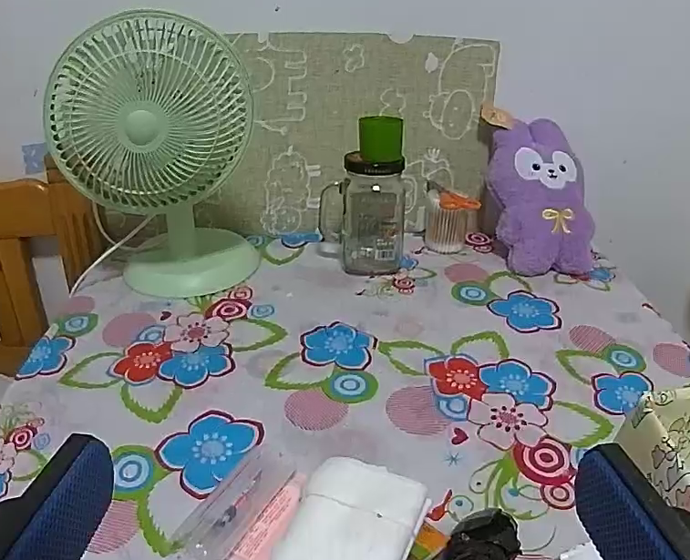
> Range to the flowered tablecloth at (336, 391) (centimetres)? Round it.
49 centimeters
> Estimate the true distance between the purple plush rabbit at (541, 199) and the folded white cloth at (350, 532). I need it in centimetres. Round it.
52 centimeters
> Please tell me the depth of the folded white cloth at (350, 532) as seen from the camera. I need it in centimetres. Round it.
30 centimeters
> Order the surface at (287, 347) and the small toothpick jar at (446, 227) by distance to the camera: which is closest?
The surface at (287, 347)
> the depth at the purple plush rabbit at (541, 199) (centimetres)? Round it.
69 centimeters
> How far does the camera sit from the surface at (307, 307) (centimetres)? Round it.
62 centimeters
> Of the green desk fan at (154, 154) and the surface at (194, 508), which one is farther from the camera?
The green desk fan at (154, 154)
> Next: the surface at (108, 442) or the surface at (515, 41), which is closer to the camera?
The surface at (108, 442)
